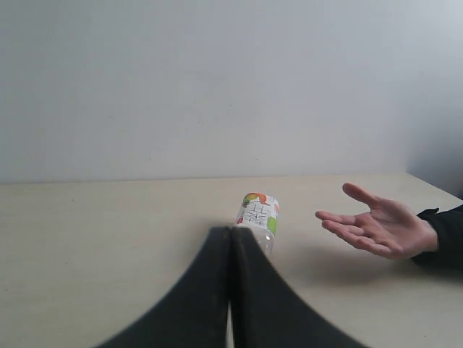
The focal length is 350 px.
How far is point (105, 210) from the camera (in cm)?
56.9
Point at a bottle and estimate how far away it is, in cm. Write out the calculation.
Position in the image: (257, 215)
Edges: (237, 217), (275, 227)
Span in the image = √((275 - 237)² + (227 - 217)²) = 39 px
True span ≈ 5.6 cm
Distance = focal length × true span / span in the image = 350 × 5.6 / 39 = 50.3 cm
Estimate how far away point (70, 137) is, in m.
0.60
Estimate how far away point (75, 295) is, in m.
0.40
